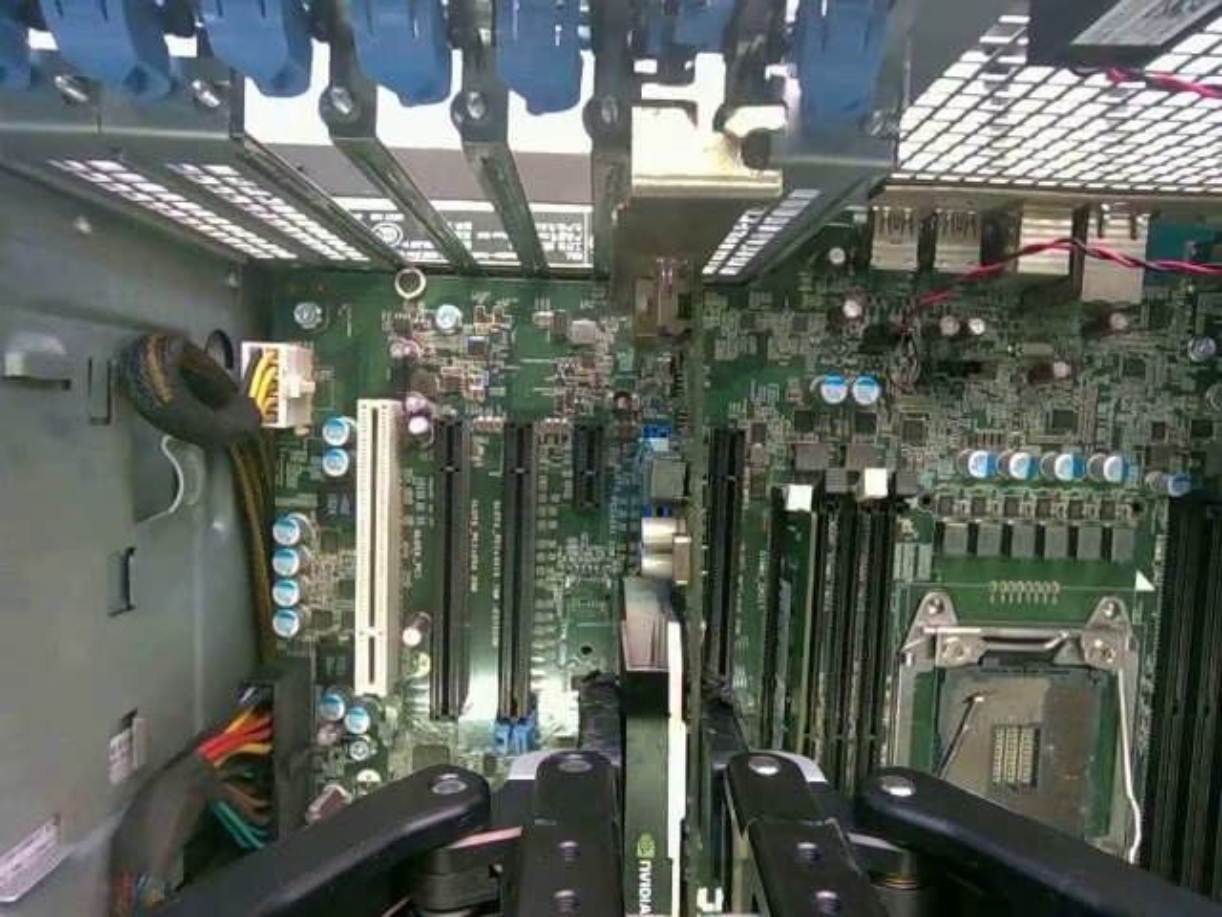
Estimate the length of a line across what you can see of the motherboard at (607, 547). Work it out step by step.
Real size ≈ 26.8 cm
Opposite edges: (286, 536), (1163, 567)
Size in pixels = √((1163 - 286)² + (567 - 536)²) = 878 px
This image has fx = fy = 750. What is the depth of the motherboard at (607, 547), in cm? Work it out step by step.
Distance from the camera = focal length · real size / size in pixels = 750 · 26.8 / 878 = 22.9 cm
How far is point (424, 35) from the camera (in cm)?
10.0
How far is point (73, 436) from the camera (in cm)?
15.1
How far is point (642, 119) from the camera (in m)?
0.12
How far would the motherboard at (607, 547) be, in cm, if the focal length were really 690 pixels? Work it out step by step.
Distance from the camera = focal length · real size / size in pixels = 690 · 26.8 / 878 = 21.1 cm
